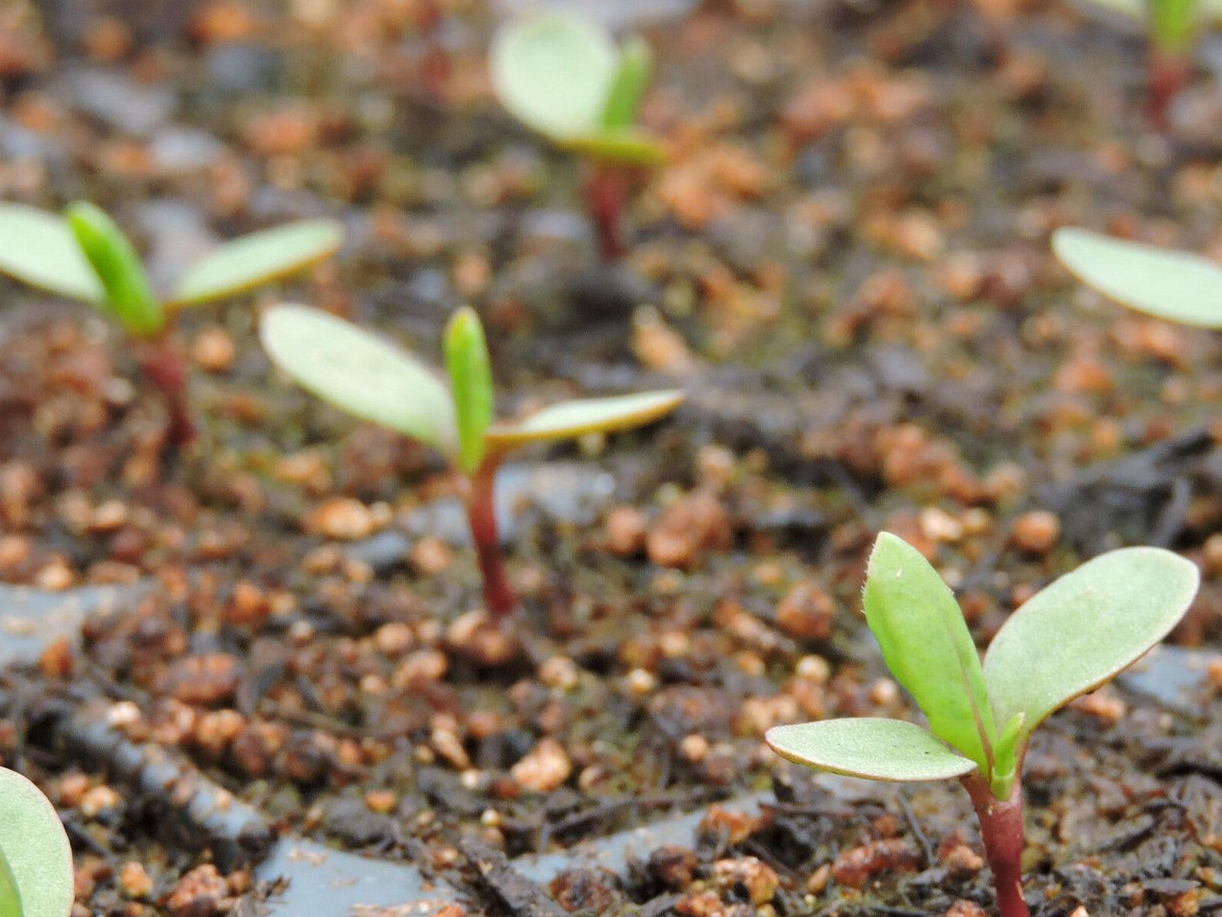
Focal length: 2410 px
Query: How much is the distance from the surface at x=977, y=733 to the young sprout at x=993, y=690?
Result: Straight-line distance, the surface at x=977, y=733 to the young sprout at x=993, y=690: 0.5 cm.
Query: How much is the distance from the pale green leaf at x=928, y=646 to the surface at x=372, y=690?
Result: Straight-line distance, the pale green leaf at x=928, y=646 to the surface at x=372, y=690: 5.0 cm.
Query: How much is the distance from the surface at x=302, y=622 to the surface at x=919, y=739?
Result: Straight-line distance, the surface at x=302, y=622 to the surface at x=919, y=739: 5.8 cm.
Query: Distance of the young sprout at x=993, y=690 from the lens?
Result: The distance between the lens and the young sprout at x=993, y=690 is 13.7 cm.
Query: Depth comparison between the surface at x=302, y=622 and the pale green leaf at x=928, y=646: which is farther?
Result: From the camera's viewpoint, the farther of the surface at x=302, y=622 and the pale green leaf at x=928, y=646 is the surface at x=302, y=622.
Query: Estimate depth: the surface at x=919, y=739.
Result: In camera coordinates, the surface at x=919, y=739 has a depth of 13.4 cm.
